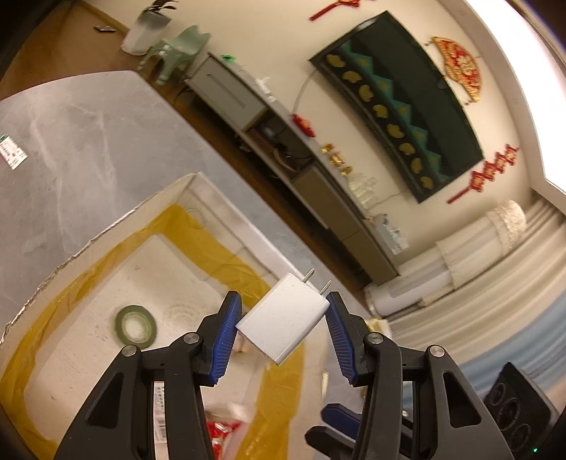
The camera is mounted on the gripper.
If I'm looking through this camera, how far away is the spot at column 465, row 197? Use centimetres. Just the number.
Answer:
147.3
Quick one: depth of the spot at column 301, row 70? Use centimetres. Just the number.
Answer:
126.3
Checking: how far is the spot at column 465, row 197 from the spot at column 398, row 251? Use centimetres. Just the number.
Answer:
86.9
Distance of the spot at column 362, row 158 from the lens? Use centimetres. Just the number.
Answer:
156.2
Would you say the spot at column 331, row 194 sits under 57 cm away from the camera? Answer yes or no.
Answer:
no
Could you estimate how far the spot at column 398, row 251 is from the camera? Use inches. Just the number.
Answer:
71.9
